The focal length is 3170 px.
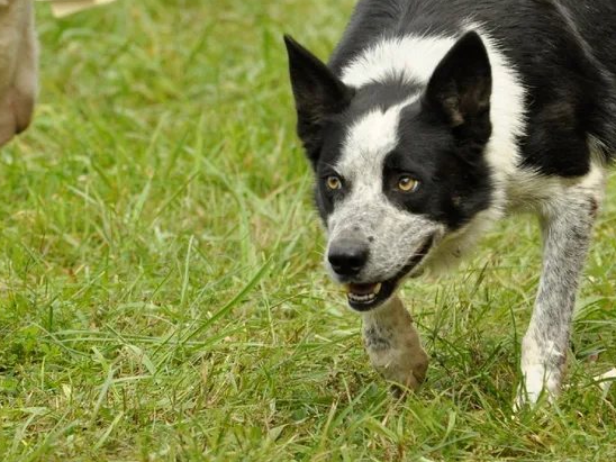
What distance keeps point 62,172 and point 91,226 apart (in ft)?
1.85

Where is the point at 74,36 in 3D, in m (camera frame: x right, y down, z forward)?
(-1.01, -0.84, 13.65)

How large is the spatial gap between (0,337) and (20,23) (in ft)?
7.88

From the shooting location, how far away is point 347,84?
876cm

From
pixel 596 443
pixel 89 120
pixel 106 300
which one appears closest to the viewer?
pixel 596 443

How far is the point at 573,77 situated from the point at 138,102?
4526 mm

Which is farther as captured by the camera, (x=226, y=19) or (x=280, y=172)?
(x=226, y=19)

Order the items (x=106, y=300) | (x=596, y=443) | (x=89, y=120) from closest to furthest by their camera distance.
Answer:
1. (x=596, y=443)
2. (x=106, y=300)
3. (x=89, y=120)

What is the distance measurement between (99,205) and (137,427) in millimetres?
2533

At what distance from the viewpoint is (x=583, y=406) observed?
8639 millimetres

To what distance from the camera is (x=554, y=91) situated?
8.64 metres

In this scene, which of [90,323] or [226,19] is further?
[226,19]

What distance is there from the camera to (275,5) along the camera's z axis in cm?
1448

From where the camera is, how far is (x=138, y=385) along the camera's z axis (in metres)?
8.82

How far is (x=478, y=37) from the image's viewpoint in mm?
7914

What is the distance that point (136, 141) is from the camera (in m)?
12.2

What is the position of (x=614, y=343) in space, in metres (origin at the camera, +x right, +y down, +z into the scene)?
(0.96, 0.35, 9.98)

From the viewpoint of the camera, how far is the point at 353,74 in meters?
8.87

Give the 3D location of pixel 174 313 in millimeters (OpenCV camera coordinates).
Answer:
(-403, 248, 9570)

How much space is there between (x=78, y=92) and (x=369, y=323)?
14.7 feet

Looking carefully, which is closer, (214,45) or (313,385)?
(313,385)

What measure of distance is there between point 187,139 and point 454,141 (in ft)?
11.9

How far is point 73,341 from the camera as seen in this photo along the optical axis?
9.25 metres
